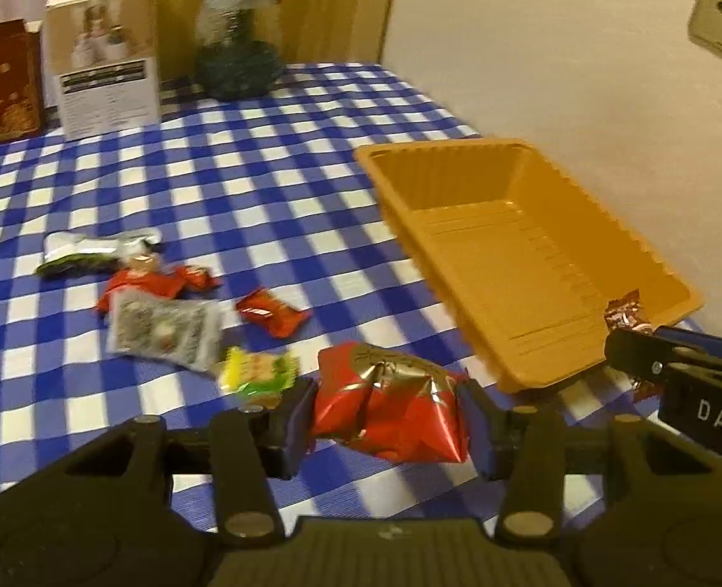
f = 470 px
Query: what depth is pixel column 147, row 399 at
Answer in meters. Answer in JSON.
Result: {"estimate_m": 0.285}
Query: What's nearer the camera in this picture, pixel column 112, row 140 or pixel column 153, row 276? Answer in JSON.
Result: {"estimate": "pixel column 153, row 276"}
Query: Depth-wise, pixel column 667, row 417 or pixel column 518, row 253: which comes first? Answer in JSON.
Result: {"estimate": "pixel column 667, row 417"}
